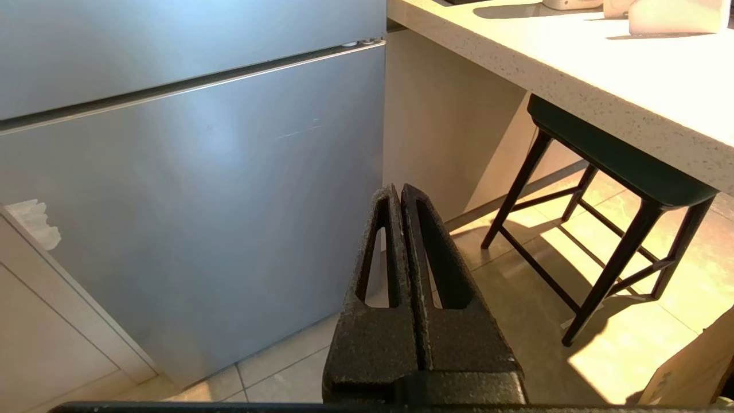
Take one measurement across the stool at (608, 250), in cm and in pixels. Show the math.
True size ≈ 55.9 cm
Edges: (505, 197), (669, 282)
Size in pixels = √((669 − 505)² + (282 − 197)²) = 185 px
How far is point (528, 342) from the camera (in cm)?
110.2
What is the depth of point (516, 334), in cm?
112.0
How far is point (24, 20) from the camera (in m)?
0.407
